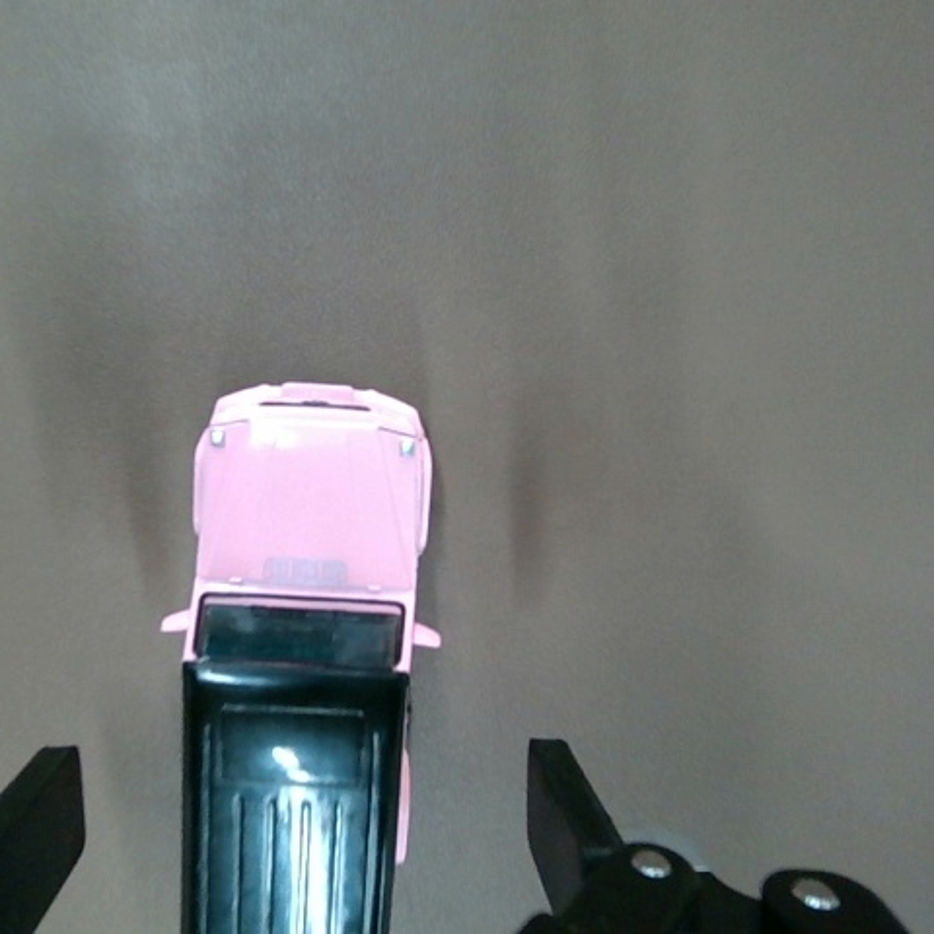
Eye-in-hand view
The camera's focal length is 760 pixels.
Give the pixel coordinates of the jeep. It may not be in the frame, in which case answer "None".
[306, 662]
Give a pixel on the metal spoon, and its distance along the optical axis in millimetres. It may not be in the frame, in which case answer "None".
None
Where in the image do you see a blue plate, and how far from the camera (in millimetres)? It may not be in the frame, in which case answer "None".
None
